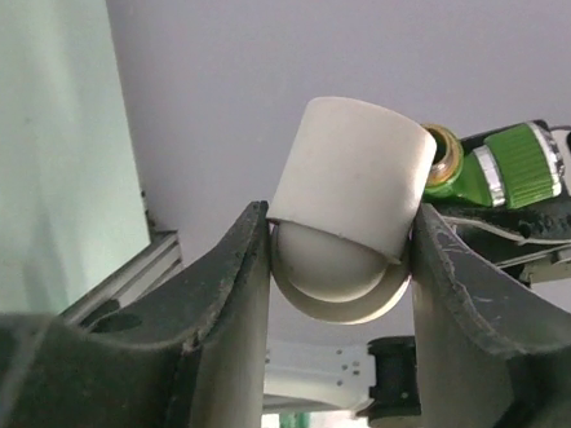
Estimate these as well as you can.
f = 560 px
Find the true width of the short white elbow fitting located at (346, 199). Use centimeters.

around 3.2 cm

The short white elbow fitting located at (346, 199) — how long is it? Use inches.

around 2.1 in

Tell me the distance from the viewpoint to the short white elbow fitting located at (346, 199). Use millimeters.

around 124 mm

